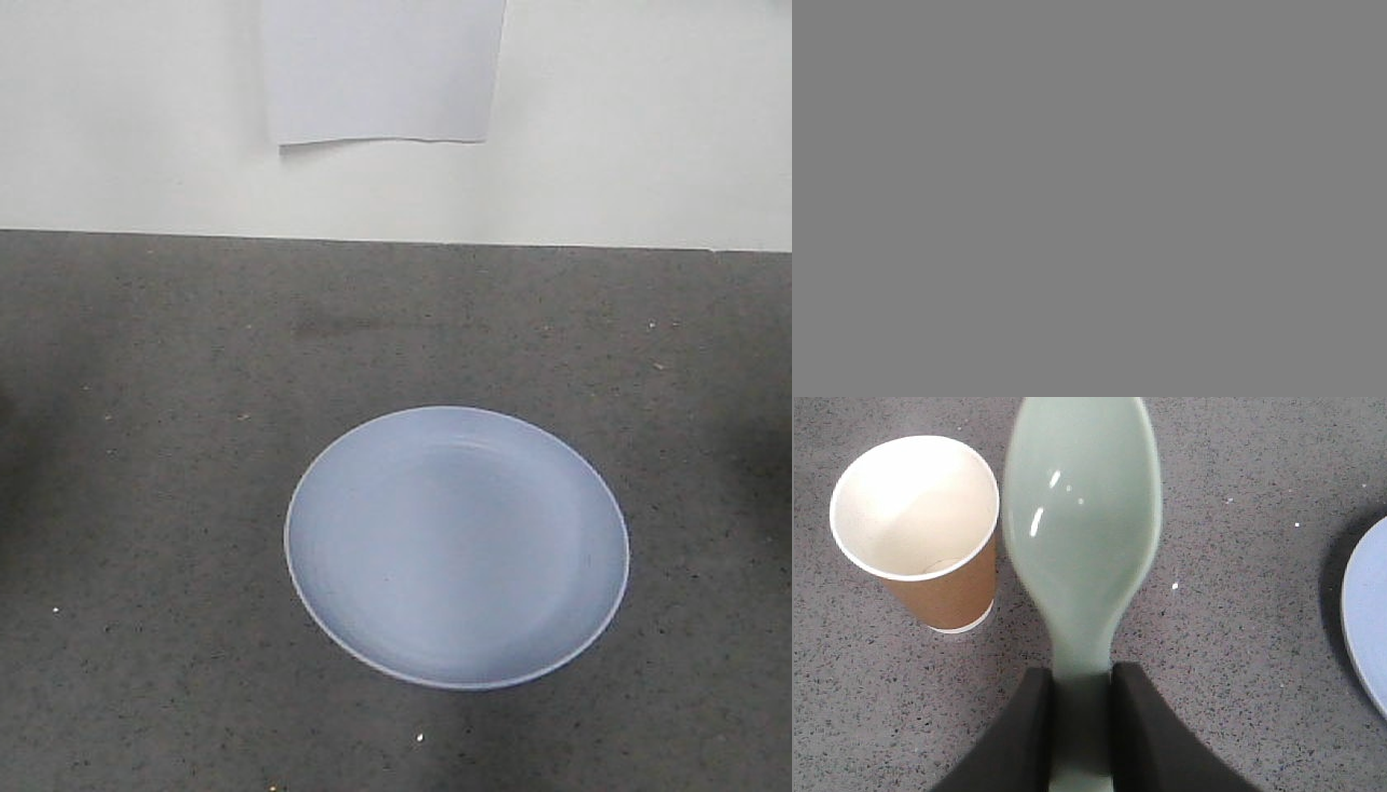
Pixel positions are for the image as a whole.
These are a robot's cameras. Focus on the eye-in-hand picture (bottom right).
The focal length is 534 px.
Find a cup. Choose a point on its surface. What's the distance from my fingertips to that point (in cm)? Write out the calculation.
Where the fingertips would meet: at (1081, 701), depth ≈ 12.0 cm
Cup: at (920, 530), depth ≈ 34.8 cm
Ahead = object depth - fingertip depth = 34.8 - 12.0 = 22.8 cm
Right of the fingertips ≈ -10.5 cm
Down from the fingertips ≈ -5.4 cm
Straight-line distance = sqrt(ahead^2 + right^2 + down^2) = sqrt(22.8^2 + (-10.5)^2 + (-5.4)^2) = 25.7 cm
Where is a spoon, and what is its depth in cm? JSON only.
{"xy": [1082, 526], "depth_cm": 14.2}
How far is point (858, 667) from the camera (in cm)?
36.6
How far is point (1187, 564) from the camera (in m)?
0.41
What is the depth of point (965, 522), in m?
0.34
